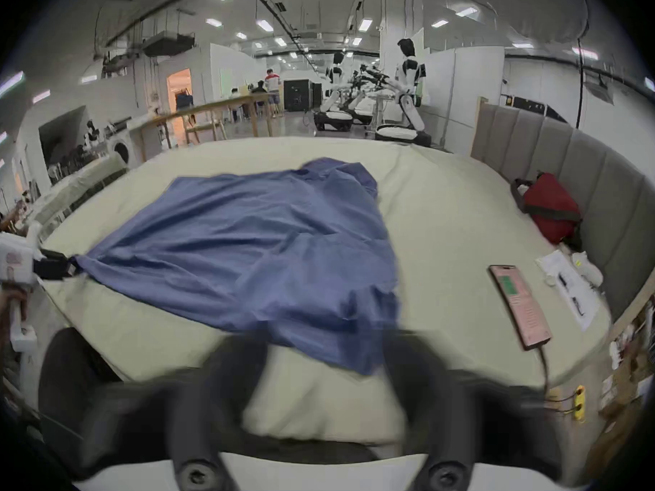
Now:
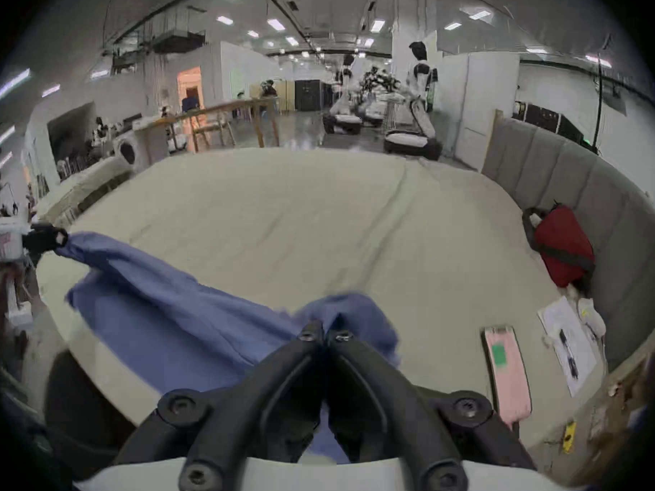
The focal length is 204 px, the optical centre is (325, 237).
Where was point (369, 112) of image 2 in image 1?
[358, 110]
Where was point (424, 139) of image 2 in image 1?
[414, 132]
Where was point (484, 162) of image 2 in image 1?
[471, 149]
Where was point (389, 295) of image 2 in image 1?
[401, 238]
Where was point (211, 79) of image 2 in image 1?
[201, 82]
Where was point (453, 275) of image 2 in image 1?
[454, 226]
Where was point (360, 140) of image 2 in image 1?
[351, 135]
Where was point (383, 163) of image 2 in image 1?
[379, 145]
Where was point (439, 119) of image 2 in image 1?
[427, 114]
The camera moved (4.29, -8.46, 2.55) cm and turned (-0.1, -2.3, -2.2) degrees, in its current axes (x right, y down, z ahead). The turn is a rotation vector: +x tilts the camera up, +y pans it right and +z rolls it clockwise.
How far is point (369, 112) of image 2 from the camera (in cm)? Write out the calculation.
Match in image 1: (358, 110)
Lens distortion: too large to triangulate
Estimated depth ≈ 395.5 cm
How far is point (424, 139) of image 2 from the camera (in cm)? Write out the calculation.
Match in image 1: (414, 132)
Lens distortion: too large to triangulate
Estimated depth ≈ 198.5 cm
